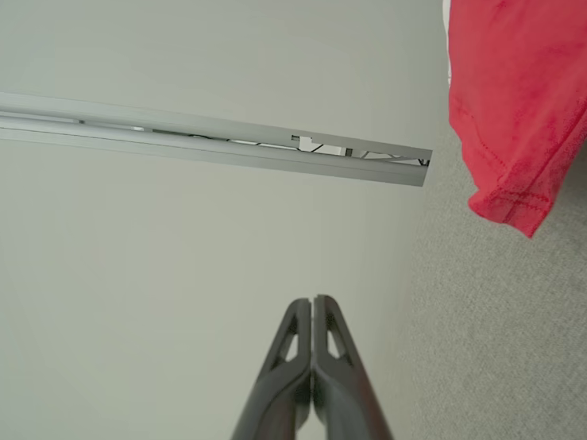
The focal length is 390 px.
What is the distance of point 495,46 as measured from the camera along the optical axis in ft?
0.53

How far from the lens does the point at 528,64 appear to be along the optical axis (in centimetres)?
14.2

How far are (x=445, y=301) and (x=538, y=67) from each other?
205 millimetres

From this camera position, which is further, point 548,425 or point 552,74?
point 548,425

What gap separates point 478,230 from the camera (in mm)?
268

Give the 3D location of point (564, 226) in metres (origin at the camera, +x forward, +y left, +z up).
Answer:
(0.186, -0.134, -0.003)

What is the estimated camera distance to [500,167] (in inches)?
6.15

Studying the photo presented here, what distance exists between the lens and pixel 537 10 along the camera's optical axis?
13.9 centimetres

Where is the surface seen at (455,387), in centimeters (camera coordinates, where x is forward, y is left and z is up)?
(26.3, -11.4, -11.8)

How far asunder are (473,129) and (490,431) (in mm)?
172

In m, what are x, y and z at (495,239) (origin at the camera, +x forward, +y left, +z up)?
(0.245, -0.129, -0.013)

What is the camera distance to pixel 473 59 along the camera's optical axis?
0.18 metres

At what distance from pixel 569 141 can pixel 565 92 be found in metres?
0.02

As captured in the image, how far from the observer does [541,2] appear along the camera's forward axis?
138mm

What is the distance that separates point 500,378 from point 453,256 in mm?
105

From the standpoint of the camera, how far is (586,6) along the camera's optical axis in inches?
4.64

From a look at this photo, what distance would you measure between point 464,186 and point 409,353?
6.46 inches

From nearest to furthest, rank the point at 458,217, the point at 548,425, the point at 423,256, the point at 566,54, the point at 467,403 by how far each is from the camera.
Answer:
the point at 566,54, the point at 548,425, the point at 467,403, the point at 458,217, the point at 423,256

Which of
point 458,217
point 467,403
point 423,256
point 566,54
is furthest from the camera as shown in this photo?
point 423,256

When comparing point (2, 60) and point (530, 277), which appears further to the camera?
point (2, 60)

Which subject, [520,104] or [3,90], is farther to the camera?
[3,90]

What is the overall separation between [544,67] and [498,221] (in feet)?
0.20

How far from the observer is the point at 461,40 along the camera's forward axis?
0.19 meters
